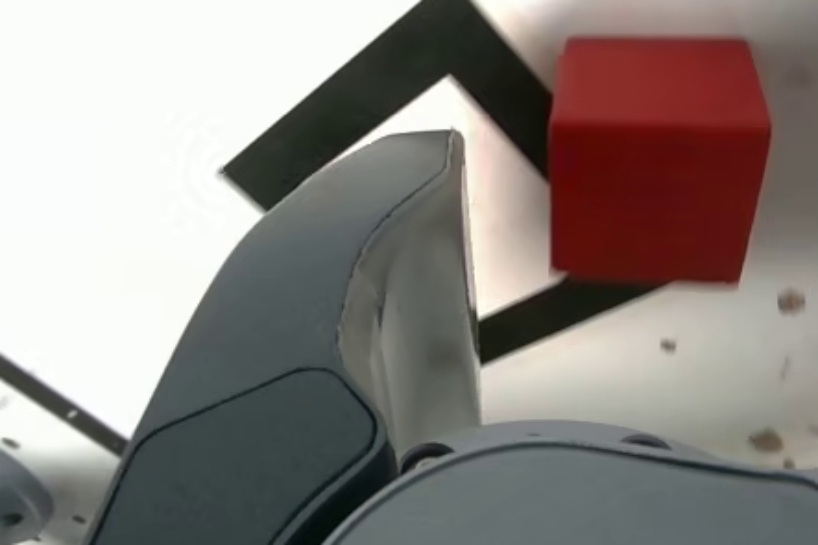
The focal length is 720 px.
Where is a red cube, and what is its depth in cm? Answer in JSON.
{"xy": [658, 121], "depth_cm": 13.4}
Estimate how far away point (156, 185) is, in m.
0.23
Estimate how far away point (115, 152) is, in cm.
22.1
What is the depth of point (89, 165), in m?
0.23
